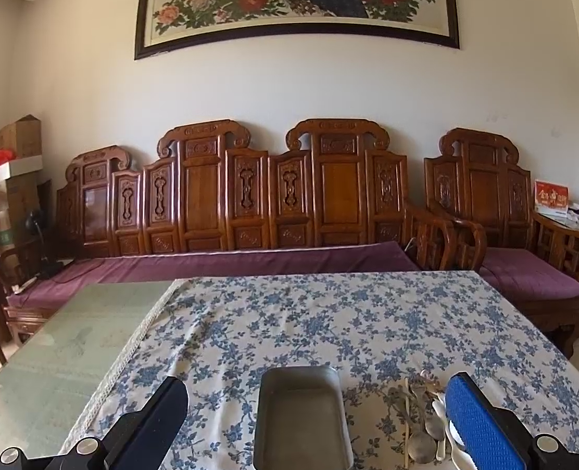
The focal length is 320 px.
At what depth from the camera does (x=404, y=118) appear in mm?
1556

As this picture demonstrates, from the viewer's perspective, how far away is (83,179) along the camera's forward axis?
5.498ft

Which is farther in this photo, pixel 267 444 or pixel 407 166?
pixel 407 166

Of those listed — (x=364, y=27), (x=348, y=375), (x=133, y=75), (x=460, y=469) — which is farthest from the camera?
(x=133, y=75)

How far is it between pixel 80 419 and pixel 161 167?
1.450 meters

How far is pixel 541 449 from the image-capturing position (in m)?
0.049

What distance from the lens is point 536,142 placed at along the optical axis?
149.1 centimetres

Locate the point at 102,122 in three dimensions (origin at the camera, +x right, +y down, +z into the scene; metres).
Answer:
(-1.139, -0.726, 1.636)

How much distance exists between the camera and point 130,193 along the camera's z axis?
5.456ft

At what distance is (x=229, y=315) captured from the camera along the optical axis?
2.482 feet

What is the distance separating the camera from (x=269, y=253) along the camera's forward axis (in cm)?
151.6

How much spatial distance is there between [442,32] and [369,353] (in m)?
1.748

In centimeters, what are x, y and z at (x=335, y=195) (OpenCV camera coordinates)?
(22.7, -19.9, 158.7)

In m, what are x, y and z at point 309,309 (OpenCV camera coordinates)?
(0.047, 0.182, 0.768)

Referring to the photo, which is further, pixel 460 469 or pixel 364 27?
pixel 364 27

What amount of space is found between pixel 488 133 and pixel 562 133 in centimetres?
64.9

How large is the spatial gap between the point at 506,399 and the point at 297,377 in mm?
375

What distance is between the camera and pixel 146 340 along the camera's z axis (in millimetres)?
655

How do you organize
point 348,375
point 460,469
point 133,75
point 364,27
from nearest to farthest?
point 460,469 → point 348,375 → point 364,27 → point 133,75

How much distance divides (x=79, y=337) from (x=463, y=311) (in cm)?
99.0

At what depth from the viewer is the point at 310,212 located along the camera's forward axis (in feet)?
5.239

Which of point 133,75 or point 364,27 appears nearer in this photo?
point 364,27

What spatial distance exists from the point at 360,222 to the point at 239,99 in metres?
0.906
